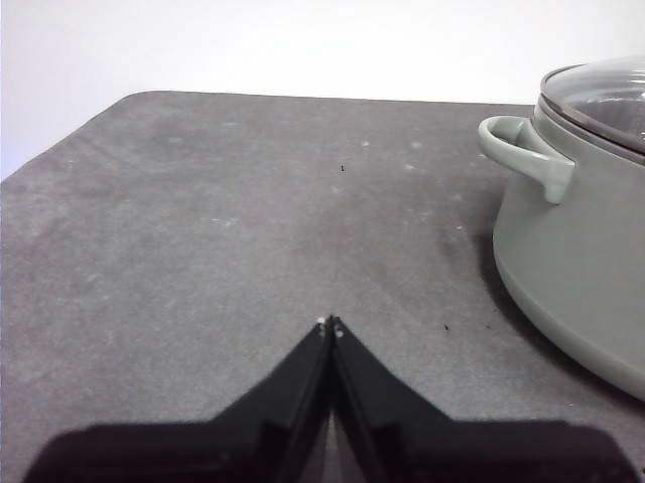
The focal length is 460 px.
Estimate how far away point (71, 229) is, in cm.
38.9
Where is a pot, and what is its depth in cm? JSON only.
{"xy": [581, 230], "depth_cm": 23.6}
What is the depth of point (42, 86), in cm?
73.7
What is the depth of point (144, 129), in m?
0.597
